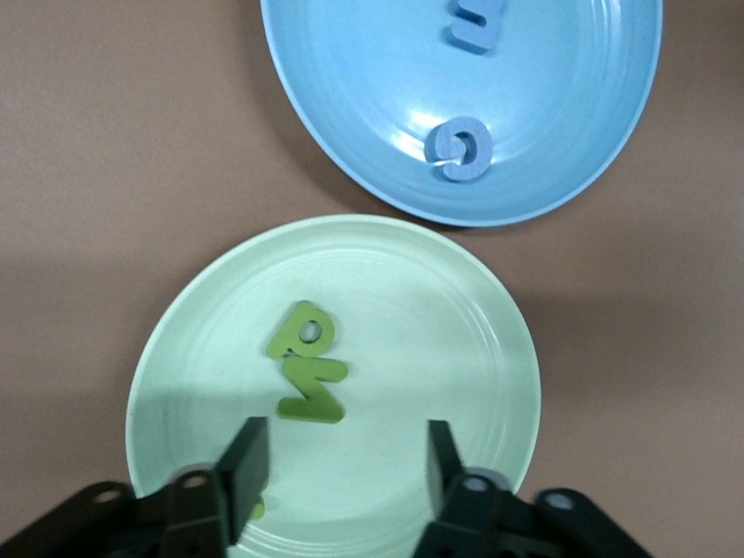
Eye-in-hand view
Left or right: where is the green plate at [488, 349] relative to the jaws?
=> right
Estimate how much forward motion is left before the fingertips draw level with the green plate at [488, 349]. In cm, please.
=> approx. 8 centimetres
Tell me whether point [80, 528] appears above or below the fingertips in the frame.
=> below
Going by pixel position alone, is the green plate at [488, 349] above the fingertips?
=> yes
